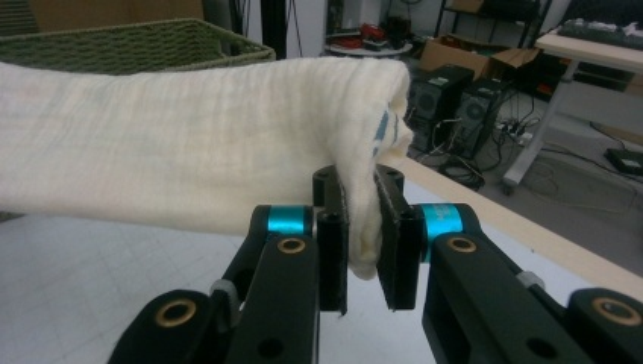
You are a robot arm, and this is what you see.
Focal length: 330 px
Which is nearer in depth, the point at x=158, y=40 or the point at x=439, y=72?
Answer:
the point at x=158, y=40
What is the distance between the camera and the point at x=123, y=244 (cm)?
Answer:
Approximately 32.4 cm.
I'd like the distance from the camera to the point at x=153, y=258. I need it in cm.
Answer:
Its depth is about 31.2 cm.
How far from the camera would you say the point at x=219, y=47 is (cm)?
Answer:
57.8 cm, roughly.
